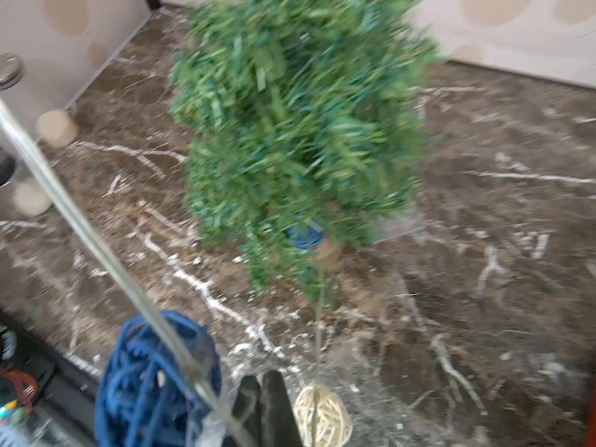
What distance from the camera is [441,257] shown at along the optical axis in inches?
17.82

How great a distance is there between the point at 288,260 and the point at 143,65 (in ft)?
2.030

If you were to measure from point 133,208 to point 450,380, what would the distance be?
507mm

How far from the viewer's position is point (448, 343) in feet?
1.335

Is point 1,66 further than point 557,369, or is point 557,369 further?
point 1,66

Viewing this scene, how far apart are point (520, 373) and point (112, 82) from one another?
0.839 metres

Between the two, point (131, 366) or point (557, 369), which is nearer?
point (131, 366)

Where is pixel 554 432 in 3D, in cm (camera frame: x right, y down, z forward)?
(26.8, 20.6, 37.0)

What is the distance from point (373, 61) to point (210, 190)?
0.144 metres

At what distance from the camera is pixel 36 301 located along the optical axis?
0.431 meters

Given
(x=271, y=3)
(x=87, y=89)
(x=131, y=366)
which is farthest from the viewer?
(x=87, y=89)

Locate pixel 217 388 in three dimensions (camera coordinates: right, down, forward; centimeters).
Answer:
(-2.4, 4.5, 9.0)

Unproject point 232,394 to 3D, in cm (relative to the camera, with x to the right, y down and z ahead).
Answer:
(-8.4, 19.7, 38.1)

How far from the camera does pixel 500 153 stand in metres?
0.523

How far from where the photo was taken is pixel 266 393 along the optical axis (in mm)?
83

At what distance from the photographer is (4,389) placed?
14.48 inches

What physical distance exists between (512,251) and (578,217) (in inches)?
4.19

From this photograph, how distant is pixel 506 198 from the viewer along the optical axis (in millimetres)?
489

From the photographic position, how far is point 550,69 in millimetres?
605

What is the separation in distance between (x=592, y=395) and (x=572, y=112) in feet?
1.312

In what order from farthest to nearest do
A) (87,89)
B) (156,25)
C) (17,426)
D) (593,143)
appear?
(156,25) → (87,89) → (593,143) → (17,426)

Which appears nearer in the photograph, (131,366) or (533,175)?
(131,366)

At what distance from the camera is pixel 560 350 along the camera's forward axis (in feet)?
1.325
